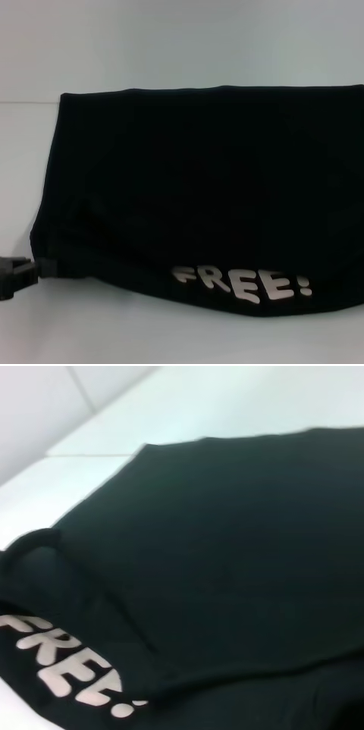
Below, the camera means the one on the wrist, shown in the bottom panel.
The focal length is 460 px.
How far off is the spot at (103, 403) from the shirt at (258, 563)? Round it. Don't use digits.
Eighty centimetres.
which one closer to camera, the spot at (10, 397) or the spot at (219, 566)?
The spot at (219, 566).
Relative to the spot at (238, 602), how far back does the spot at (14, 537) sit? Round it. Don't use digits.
Thirty centimetres.
